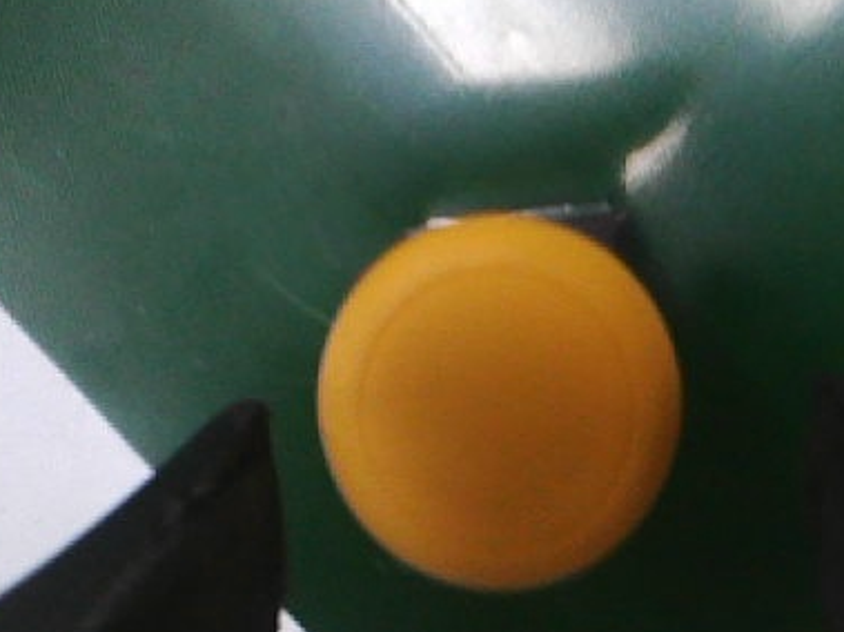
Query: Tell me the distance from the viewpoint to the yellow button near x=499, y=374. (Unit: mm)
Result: Roughly 117 millimetres.
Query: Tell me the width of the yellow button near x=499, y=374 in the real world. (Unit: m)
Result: Around 0.040 metres, I'd say.
